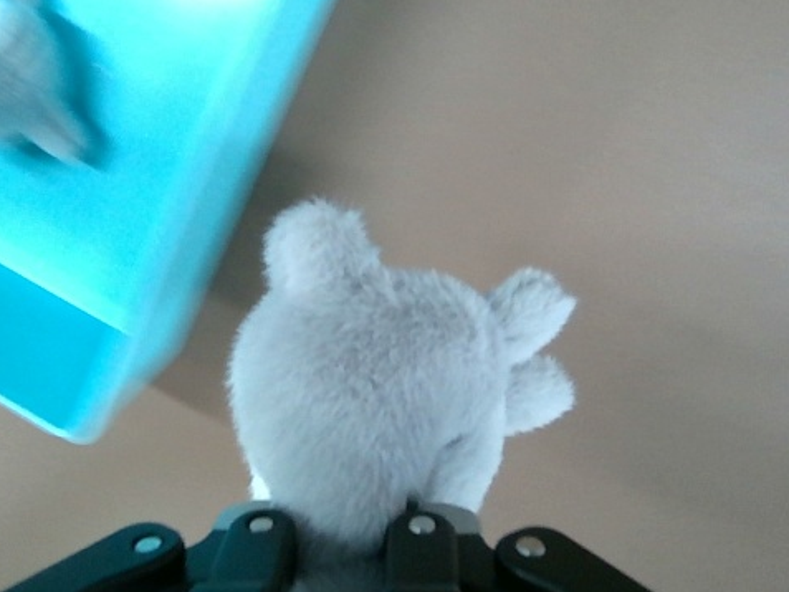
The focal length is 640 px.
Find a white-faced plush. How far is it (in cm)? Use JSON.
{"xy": [382, 382], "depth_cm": 12.6}
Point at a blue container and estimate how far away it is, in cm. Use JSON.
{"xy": [48, 280], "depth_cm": 42.9}
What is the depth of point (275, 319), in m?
0.135
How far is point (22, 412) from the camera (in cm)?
33.5
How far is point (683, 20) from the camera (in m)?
0.336
